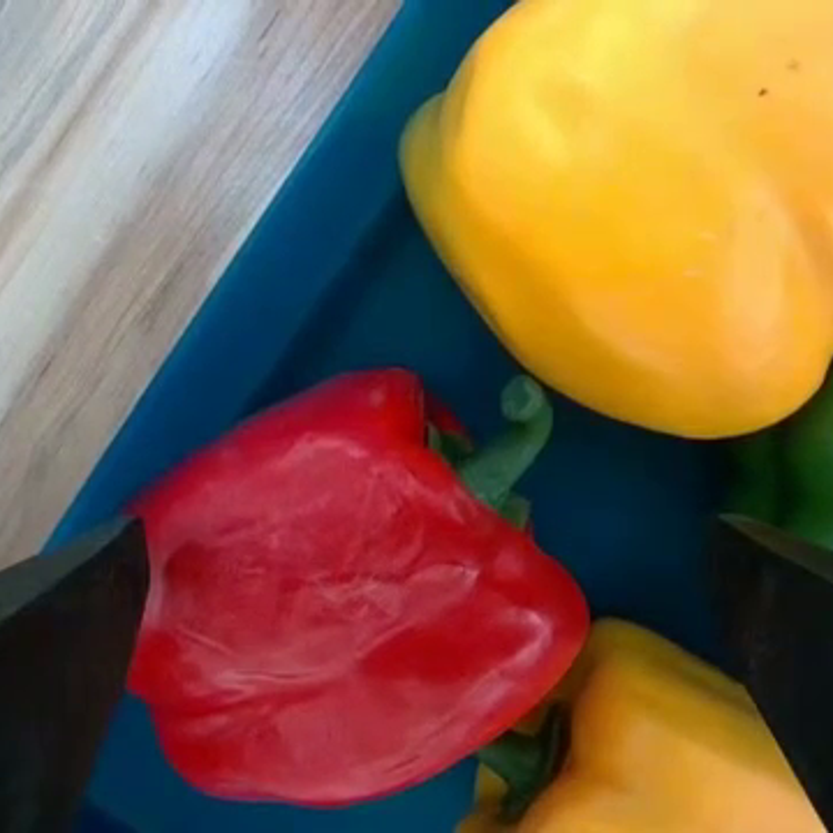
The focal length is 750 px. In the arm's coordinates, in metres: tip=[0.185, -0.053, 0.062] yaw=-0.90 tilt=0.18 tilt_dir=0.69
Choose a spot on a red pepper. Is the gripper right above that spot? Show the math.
Red pepper: pixel (366, 621)
Where the gripper would land: (421, 536)
Error right in the image: about -0.008 m
Error up in the image: about -0.014 m
Image right, in the arm's axes = (cos(yaw), sin(yaw)) = (cos(-0.90), sin(-0.90)) = (0.622, -0.783)
Image up, in the arm's axes = (-sin(yaw), cos(yaw)) = (0.783, 0.622)
Move = error right * image right + error up * image up = -0.008 * (0.622, -0.783) + (-0.014) * (0.783, 0.622) = (-0.016, -0.002) m
Target = tip + move = (0.185, -0.053) + (-0.016, -0.002) = (0.169, -0.055) m
Distance to move = sqrt((-0.016)^2 + (-0.002)^2) = 0.016 m
Lined up (within 0.02 m)? 0.016 < 0.02, so yes
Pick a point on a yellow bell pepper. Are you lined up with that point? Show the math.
Yellow bell pepper: pixel (690, 163)
Where the gripper would land: (421, 536)
Error right in the image: about 0.035 m
Error up in the image: about 0.055 m
Image right, in the arm's axes = (cos(yaw), sin(yaw)) = (cos(-0.90), sin(-0.90)) = (0.622, -0.783)
Image up, in the arm's axes = (-sin(yaw), cos(yaw)) = (0.783, 0.622)
Move = error right * image right + error up * image up = 0.035 * (0.622, -0.783) + 0.055 * (0.783, 0.622) = (0.065, 0.007) m
Target = tip + move = (0.185, -0.053) + (0.065, 0.007) = (0.250, -0.046) m
Distance to move = sqrt(0.065^2 + 0.007^2) = 0.065 m
Lined up (within 0.02 m)? 0.065 >= 0.02, so no
